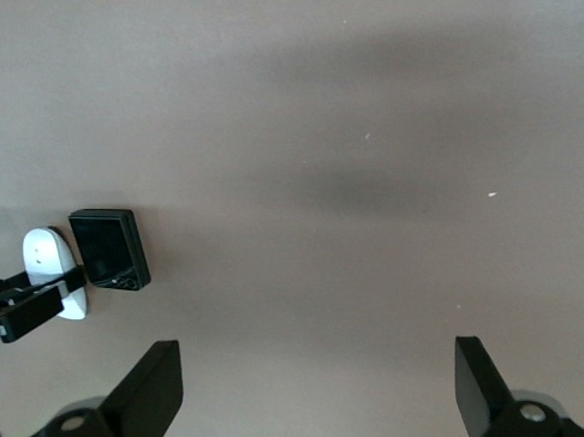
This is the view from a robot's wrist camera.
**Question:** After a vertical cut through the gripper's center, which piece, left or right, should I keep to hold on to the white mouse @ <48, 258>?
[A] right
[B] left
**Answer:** B

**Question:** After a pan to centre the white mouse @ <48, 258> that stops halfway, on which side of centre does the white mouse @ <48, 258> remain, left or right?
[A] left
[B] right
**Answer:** A

